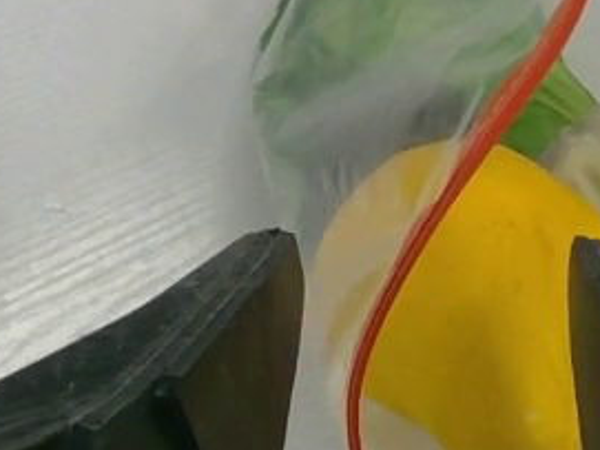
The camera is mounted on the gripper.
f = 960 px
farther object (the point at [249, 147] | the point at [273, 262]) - the point at [249, 147]
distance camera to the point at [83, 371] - 9.5 centimeters
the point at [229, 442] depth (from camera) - 11.1 centimeters
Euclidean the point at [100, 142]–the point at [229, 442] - 28.8 centimeters
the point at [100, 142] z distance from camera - 38.5 centimeters
